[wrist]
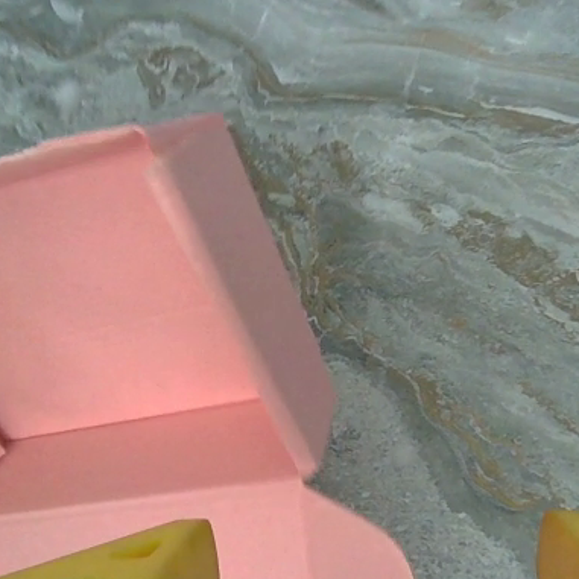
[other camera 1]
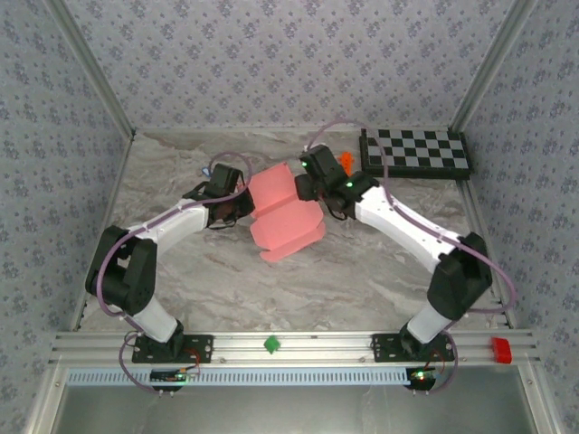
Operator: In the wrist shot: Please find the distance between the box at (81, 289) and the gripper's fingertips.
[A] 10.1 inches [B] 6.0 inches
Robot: B
